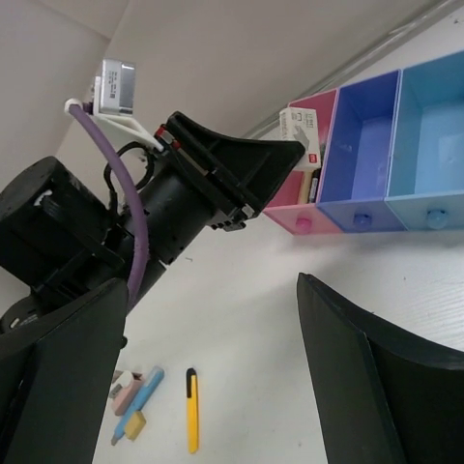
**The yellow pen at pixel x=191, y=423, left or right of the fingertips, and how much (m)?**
0.037 m left

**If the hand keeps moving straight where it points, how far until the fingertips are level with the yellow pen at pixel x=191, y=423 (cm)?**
around 4.6 cm

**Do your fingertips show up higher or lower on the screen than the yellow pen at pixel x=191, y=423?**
higher

